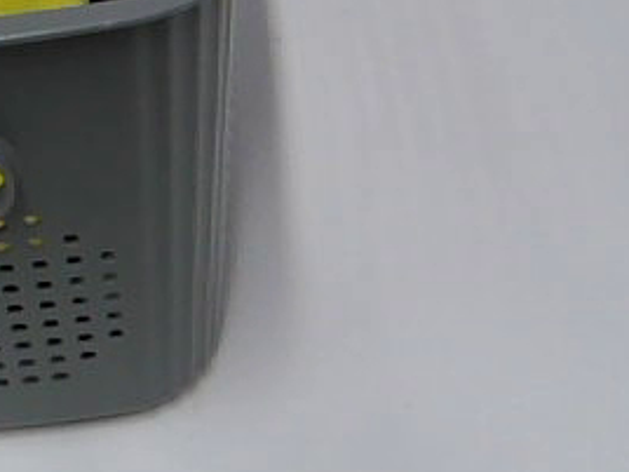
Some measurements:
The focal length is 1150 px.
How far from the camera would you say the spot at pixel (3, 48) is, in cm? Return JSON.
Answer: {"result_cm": 24.9}
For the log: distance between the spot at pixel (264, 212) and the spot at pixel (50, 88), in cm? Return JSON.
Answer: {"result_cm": 20.9}
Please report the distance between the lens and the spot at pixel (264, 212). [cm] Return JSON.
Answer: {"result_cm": 46.6}
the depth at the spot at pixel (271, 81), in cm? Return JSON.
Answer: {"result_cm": 51.7}
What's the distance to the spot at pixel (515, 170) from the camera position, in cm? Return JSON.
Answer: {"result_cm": 48.6}
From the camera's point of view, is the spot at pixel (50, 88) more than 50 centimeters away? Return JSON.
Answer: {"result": false}
